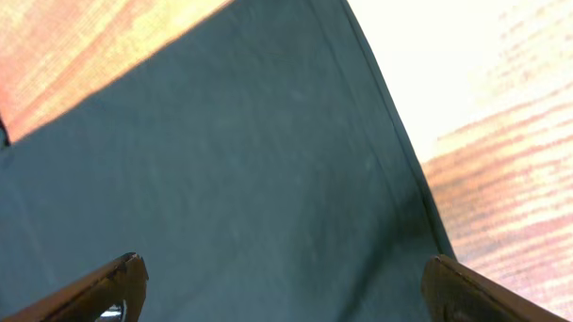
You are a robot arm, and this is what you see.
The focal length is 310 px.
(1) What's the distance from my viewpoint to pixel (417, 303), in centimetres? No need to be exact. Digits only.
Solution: 20
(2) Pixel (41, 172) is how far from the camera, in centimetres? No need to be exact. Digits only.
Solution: 32
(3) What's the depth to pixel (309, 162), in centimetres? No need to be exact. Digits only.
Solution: 22
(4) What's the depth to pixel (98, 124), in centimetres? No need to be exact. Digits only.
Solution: 29
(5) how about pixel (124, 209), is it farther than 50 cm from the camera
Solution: No.
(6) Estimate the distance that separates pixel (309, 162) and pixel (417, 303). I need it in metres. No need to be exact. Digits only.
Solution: 0.12
